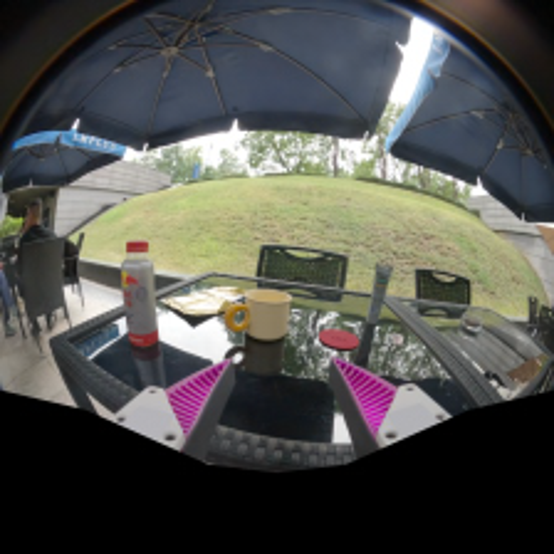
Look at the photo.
what depth is the spot at column 364, row 258 at
Tell me briefly.

Roughly 3.30m.

Could you check which is nearer to the camera, the white bottle or the spot at column 253, row 251? Answer in a sentence.

I'd say the white bottle.

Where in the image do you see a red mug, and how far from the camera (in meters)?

There isn't a red mug in this view.

Point to a yellow mug, then give the depth in meters.

column 263, row 317, 0.39m

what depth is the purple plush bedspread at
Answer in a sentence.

I don't see a purple plush bedspread.

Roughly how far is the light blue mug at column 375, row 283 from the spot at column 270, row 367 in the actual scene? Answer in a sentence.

The camera can't see the light blue mug from here.

